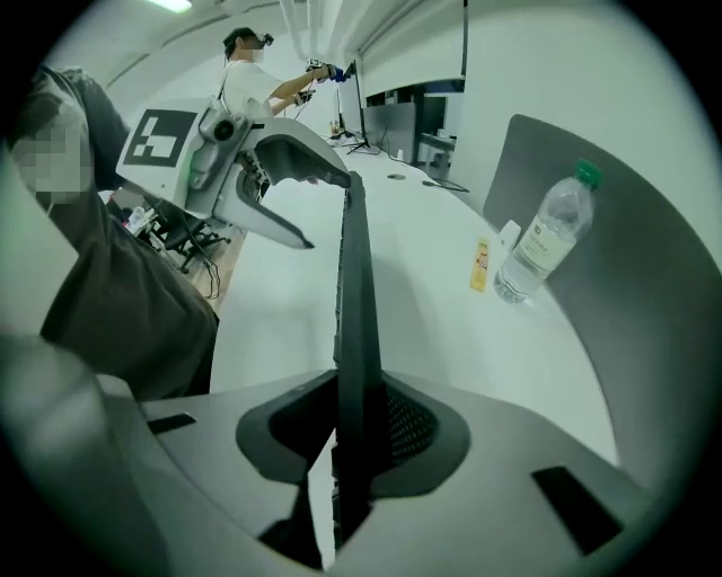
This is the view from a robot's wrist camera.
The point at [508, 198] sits 26cm from the camera.
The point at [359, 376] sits 8cm from the camera.
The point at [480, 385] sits 16cm from the camera.
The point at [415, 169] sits 58cm from the camera.
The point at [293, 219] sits 40cm from the camera.
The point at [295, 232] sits 12cm from the camera.
